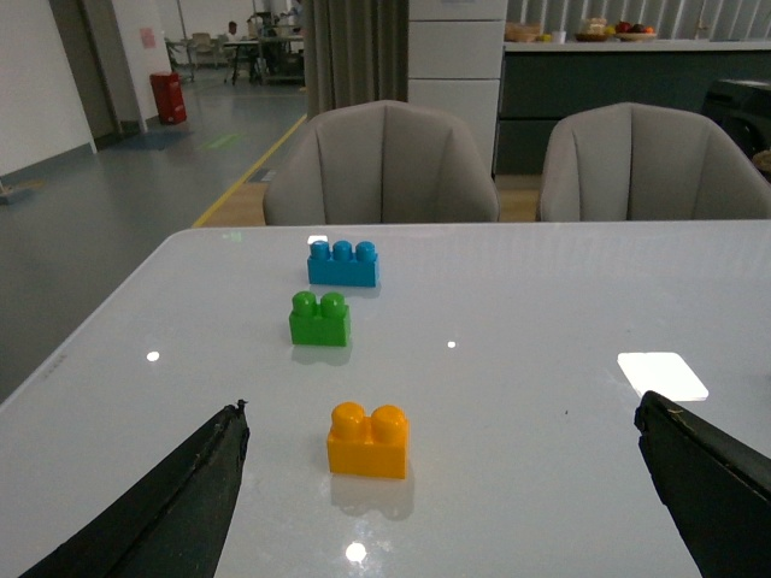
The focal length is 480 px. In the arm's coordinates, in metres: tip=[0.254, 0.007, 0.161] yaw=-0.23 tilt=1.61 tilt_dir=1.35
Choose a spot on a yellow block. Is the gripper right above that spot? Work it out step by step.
Yellow block: pixel (369, 441)
Spot straight below the gripper: below the image
Error right in the image ≈ -0.014 m
Error up in the image ≈ 0.200 m
Image right, in the arm's axes = (cos(yaw), sin(yaw)) = (cos(-0.23), sin(-0.23)) = (0.974, -0.228)
Image up, in the arm's axes = (-sin(yaw), cos(yaw)) = (0.228, 0.974)
Move = error right × image right + error up × image up = -0.014 × (0.974, -0.228) + 0.200 × (0.228, 0.974) = (0.032, 0.198) m
Target = tip + move = (0.254, 0.007) + (0.032, 0.198) = (0.286, 0.205) m
Distance to move = √(0.032² + 0.198²) = 0.201 m
Lined up (within 0.02 m)? 0.201 ≥ 0.02, so no
